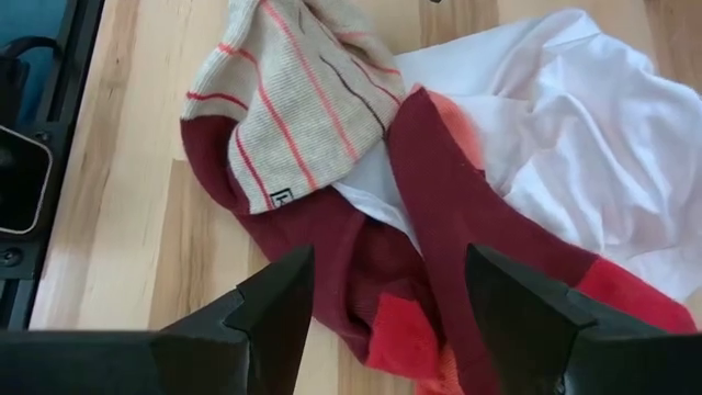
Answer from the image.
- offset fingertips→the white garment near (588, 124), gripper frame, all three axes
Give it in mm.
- right: 79 millimetres / up: 35 millimetres / forward: 42 millimetres
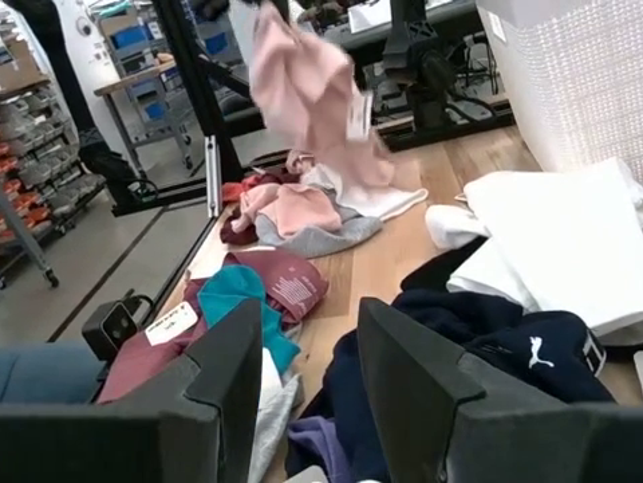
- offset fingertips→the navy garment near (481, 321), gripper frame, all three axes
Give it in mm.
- right: 136 millimetres / down: 96 millimetres / forward: 161 millimetres
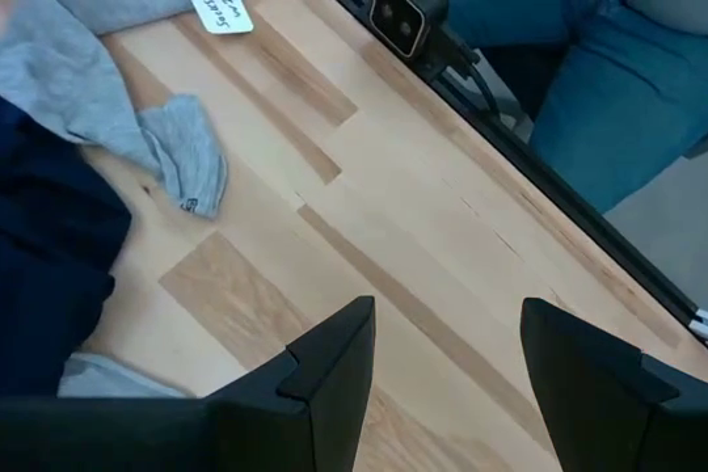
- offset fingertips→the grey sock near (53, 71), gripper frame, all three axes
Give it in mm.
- left: 225 millimetres / up: 64 millimetres / forward: 173 millimetres
